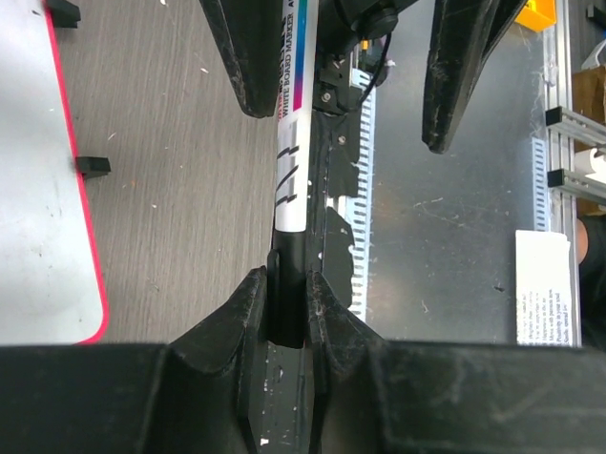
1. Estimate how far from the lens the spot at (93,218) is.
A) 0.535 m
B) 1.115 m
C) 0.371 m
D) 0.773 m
C
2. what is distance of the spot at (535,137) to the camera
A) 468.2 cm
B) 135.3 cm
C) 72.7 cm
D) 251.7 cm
C
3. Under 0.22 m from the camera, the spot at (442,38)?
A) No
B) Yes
B
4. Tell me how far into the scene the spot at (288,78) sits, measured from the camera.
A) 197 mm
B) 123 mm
B
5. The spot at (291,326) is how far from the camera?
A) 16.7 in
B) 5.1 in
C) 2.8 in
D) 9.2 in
B
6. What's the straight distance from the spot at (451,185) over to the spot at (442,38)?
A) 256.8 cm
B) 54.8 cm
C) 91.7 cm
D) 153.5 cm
B
